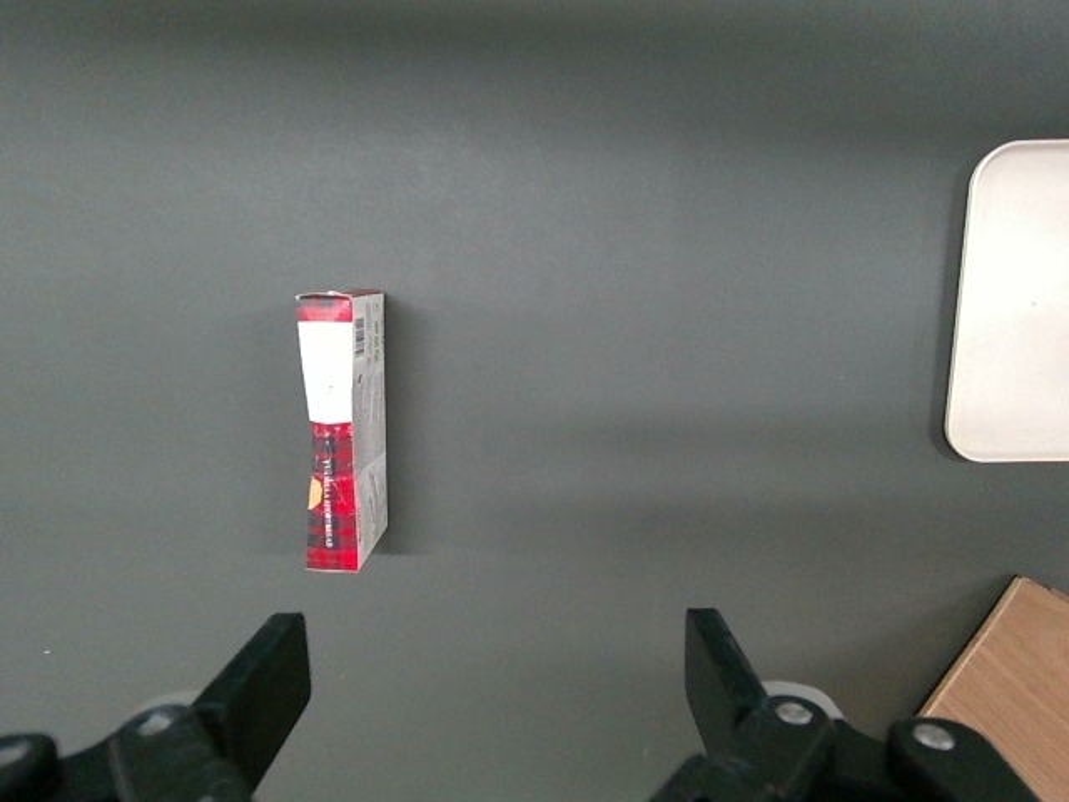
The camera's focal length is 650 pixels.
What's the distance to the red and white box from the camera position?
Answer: 429 millimetres from the camera.
